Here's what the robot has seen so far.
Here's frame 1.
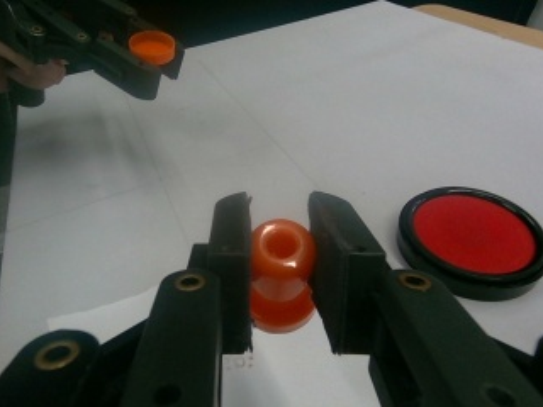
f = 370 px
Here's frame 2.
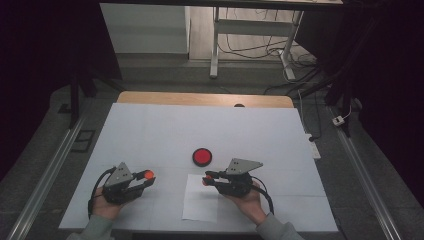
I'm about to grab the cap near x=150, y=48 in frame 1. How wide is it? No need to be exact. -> 3cm.
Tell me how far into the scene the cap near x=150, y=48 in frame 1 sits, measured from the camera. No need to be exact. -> 22cm.
